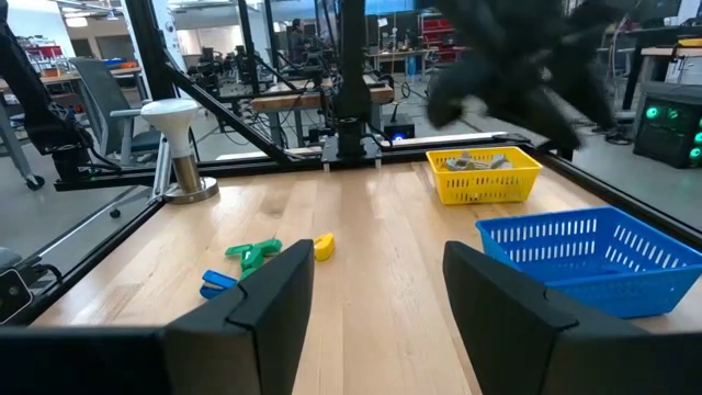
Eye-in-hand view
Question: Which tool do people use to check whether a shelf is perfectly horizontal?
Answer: A spirit level

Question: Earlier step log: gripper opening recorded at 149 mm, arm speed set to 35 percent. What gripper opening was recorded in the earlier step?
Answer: 149 mm

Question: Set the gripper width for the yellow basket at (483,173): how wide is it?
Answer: It's about 0.155 meters across.

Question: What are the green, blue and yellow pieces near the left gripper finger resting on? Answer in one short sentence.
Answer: They are resting on a light wooden tabletop.

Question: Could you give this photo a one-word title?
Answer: Workshop

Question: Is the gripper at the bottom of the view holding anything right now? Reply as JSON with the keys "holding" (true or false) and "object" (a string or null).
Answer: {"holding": false, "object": null}

